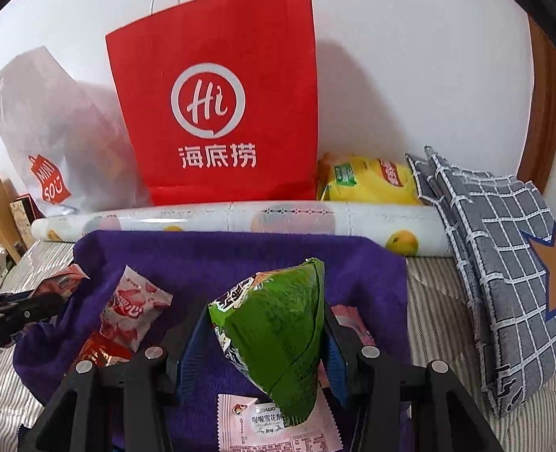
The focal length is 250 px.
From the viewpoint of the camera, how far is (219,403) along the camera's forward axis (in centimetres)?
12.9

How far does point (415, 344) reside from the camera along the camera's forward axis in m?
0.174

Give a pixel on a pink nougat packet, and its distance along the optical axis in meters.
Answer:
(266,433), 0.111 meters

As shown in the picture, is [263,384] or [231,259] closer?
[263,384]

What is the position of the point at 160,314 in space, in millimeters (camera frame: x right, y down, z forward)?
(-108, 81, 199)

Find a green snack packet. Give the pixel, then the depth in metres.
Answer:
(278, 325), 0.085 metres

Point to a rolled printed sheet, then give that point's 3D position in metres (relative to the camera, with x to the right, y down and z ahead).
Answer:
(226, 221), at (-0.053, -0.005, 0.248)

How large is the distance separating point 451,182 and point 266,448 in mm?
287

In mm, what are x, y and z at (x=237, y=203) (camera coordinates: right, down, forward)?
(-43, -24, 261)

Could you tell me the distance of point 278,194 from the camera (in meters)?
0.283

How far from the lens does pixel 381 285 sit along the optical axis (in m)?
0.189

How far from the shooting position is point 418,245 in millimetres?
235

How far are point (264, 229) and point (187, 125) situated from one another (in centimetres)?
14.5

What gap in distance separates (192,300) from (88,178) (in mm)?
234

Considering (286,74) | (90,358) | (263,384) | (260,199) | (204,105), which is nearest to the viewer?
(263,384)

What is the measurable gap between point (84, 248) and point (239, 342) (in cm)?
27.1

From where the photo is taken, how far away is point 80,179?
25.6cm

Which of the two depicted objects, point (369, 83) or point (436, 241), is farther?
point (369, 83)

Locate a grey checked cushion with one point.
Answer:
(505,265)

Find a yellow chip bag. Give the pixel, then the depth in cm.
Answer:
(369, 181), 29.7 cm

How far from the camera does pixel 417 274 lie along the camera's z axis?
0.774 ft

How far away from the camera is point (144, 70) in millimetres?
200

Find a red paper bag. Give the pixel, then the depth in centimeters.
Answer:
(218, 97), 22.0 centimeters
